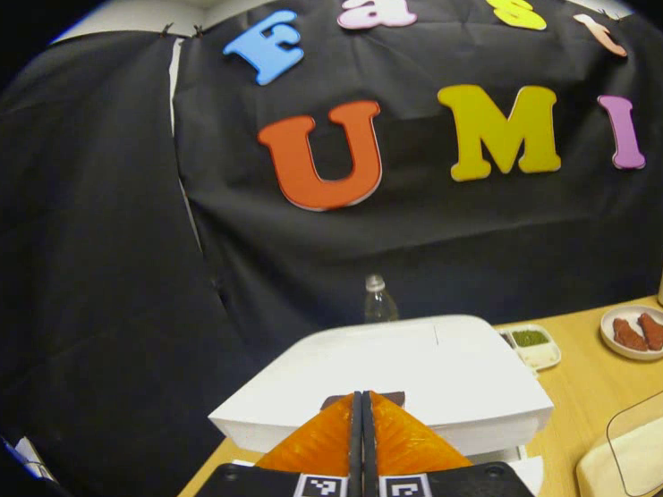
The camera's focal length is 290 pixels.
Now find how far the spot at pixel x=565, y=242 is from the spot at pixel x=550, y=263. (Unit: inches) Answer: Approximately 3.2 in.
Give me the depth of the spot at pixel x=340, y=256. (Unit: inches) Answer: Approximately 28.1 in.
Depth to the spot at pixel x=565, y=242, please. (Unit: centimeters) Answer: Approximately 58.9 cm.
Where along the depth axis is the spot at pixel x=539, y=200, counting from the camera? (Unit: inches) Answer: Approximately 23.0 in.
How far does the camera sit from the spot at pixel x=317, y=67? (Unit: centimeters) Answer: Approximately 59.5 cm.
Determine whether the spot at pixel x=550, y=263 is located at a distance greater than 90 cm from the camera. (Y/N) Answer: N.
